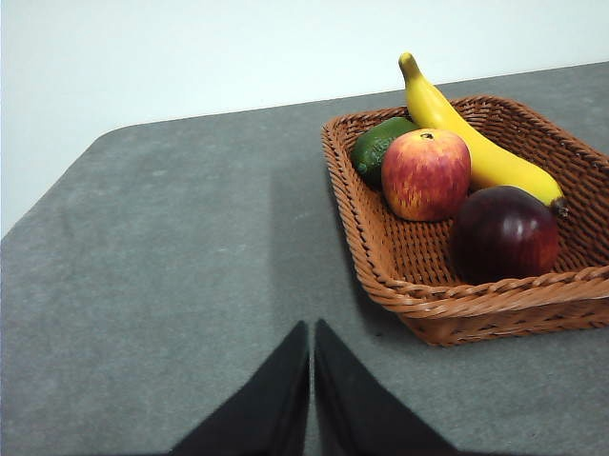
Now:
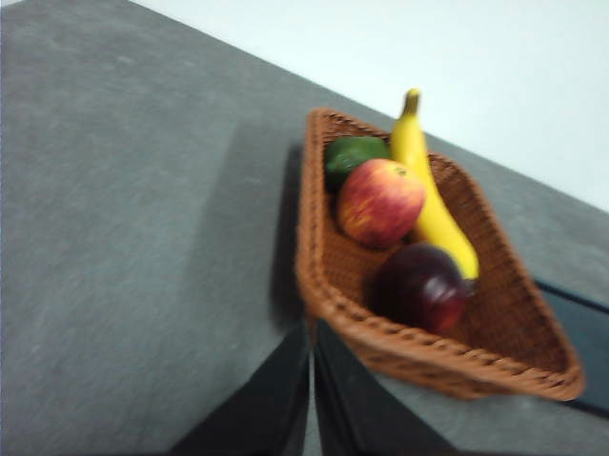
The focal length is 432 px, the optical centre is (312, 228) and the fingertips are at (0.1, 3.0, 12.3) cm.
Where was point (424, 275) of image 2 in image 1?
[494, 221]
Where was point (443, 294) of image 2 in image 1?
[525, 231]
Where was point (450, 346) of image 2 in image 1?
[551, 281]
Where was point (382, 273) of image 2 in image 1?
[454, 240]
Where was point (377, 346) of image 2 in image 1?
[479, 313]
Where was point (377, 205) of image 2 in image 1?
[420, 178]
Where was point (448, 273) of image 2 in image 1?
[519, 208]
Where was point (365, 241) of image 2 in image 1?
[429, 217]
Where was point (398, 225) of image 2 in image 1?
[452, 185]
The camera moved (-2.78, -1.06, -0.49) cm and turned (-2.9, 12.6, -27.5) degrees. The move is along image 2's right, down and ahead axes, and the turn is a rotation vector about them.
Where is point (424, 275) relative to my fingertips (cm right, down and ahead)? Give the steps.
In image 1: (494, 221)
Lens distortion: small
With the camera's turn undone = (494, 221) rotated by (2.9, -12.6, 27.5) degrees = (382, 259)
Disparity in x = 382 - 424 = -42 px
Pixels from centre = 382 - 312 = 70 px
Depth = (focal length * move right - pixels from centre * move ahead) / disparity = (432 * (-2.78) - 70 * (-0.49)) / (-42) = (-1200.96 - (-34.3)) / (-42) = -1166.66 / (-42) = 27.8 cm
Right of the camera = (x - centre x) * depth / focal length = (424 - 312) * 27.8 / 432 = 7.2 cm
Down from the camera = (y - centre y) * depth / focal length = (275 - 228) * 27.8 / 432 = 3.0 cm
Offset = (right, down, depth) - fingertips = (7.2, 3.0, 27.8) - (0.1, 3.0, 12.3) = (7.1, 0.0, 15.5) cm
Would the fingertips close on that exact spot? no
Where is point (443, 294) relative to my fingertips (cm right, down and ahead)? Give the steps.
In image 1: (525, 231)
Lens distortion: small
With the camera's turn undone = (525, 231) rotated by (2.9, -12.6, 27.5) degrees = (402, 280)
Disparity in x = 402 - 443 = -41 px
Pixels from centre = 402 - 312 = 90 px
Depth = (focal length * move right - pixels from centre * move ahead) / disparity = (432 * (-2.78) - 90 * (-0.49)) / (-41) = (-1200.96 - (-44.1)) / (-41) = -1156.86 / (-41) = 28.2 cm
Right of the camera = (x - centre x) * depth / focal length = (443 - 312) * 28.2 / 432 = 8.6 cm
Down from the camera = (y - centre y) * depth / focal length = (294 - 228) * 28.2 / 432 = 4.3 cm
Offset = (right, down, depth) - fingertips = (8.6, 4.3, 28.2) - (0.1, 3.0, 12.3) = (8.5, 1.3, 15.9) cm
Would the fingertips close on that exact spot? no
